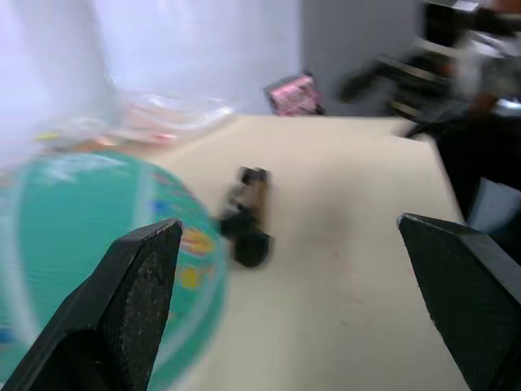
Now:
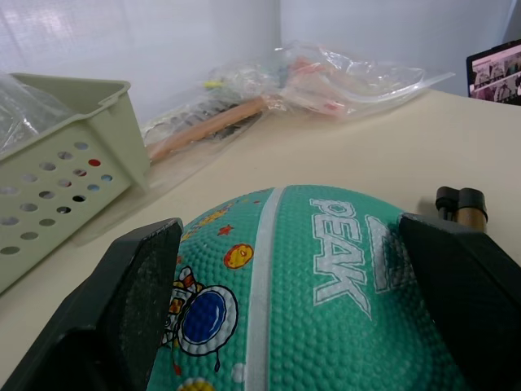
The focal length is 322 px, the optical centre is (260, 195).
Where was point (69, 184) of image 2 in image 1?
out of view
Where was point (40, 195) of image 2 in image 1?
out of view
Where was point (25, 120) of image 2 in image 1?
out of view
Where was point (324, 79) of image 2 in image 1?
[151, 116]
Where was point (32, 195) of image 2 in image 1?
out of view
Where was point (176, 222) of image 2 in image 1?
on the gripper
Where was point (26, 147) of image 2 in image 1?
out of view
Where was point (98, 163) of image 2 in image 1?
out of view
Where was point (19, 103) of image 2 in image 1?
out of view
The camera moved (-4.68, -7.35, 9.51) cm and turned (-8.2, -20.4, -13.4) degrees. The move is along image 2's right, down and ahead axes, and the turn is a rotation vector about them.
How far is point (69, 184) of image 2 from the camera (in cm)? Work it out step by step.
Same point in image 1: out of view, so can't triangulate
Depth ≈ 33.2 cm
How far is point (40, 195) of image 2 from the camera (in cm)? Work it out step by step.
Same point in image 1: out of view, so can't triangulate
Depth ≈ 30.8 cm
